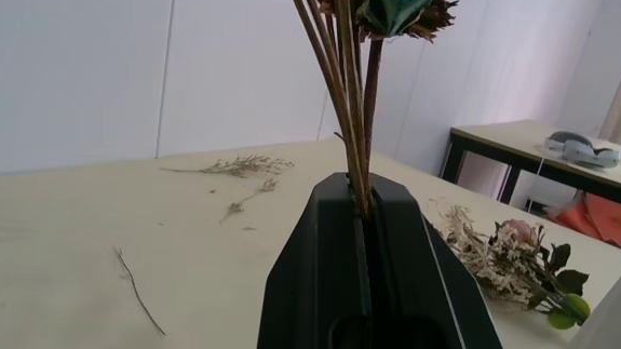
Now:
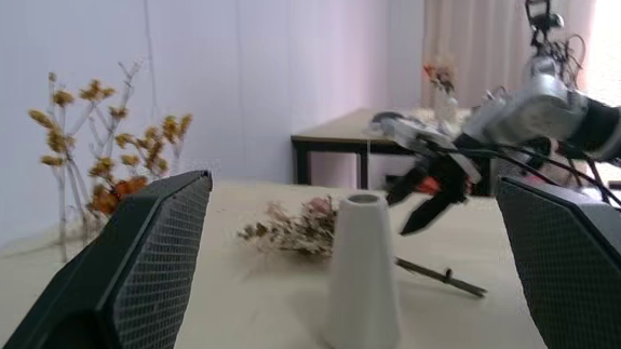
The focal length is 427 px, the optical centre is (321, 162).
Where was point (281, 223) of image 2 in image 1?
[466, 236]
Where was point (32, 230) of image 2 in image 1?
[191, 150]
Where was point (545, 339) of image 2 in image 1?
on the gripper
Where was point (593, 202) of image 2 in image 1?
out of view
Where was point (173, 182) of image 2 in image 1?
on the gripper
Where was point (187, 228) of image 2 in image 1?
on the gripper
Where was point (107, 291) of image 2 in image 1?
on the gripper
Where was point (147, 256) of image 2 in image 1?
on the gripper
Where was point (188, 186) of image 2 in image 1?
on the gripper
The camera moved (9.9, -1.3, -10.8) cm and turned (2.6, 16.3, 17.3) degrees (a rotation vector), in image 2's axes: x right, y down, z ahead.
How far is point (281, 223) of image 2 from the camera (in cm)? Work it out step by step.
In image 1: (466, 236)
Lens distortion: small
With the camera's turn undone = (466, 236) rotated by (-2.6, -16.3, -17.3) degrees = (359, 224)
Shift in x = 359 − 281 = 78 px
Pixels from centre = 359 − 321 = 38 px
Depth = (focal length × move right − pixels from centre × move ahead) / shift = (427 × 9.9 − 38 × (-10.8)) / 78 = (4227.3 − (-410.4)) / 78 = 4637.7 / 78 = 59.5 cm
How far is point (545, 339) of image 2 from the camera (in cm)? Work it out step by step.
In image 1: it moves with the camera, so can't triangulate
Depth by eye ≈ 8.1 cm
